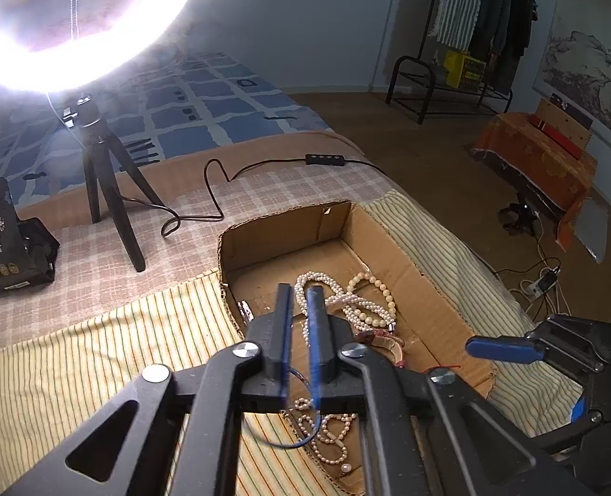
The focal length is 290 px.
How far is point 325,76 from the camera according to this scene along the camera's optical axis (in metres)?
1.680

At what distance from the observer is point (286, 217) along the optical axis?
306 millimetres

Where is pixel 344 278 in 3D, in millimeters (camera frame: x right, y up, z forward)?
(45, -35, 329)

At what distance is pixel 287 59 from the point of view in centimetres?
147.0

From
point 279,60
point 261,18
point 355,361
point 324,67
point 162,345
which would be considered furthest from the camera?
point 324,67

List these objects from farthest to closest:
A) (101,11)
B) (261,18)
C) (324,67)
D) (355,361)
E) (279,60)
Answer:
(324,67) > (279,60) > (261,18) > (101,11) > (355,361)

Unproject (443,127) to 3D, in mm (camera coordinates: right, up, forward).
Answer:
(926, 775, 1644)

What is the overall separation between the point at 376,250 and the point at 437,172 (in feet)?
3.651

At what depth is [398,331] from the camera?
0.961ft

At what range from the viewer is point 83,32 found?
140mm

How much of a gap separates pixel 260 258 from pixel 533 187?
5.161 ft

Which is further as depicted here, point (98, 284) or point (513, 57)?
point (513, 57)

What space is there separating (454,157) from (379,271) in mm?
1367

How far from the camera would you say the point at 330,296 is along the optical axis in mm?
309

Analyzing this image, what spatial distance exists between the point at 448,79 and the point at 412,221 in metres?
1.892

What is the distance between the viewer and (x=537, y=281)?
0.760 metres

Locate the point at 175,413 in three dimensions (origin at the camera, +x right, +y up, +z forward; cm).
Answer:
(-3.5, -4.7, 6.4)

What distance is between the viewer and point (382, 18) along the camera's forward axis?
1475mm

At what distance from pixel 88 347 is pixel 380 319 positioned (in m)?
0.313

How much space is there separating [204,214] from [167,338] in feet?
0.608

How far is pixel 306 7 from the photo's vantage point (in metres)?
1.241

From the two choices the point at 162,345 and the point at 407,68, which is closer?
the point at 162,345
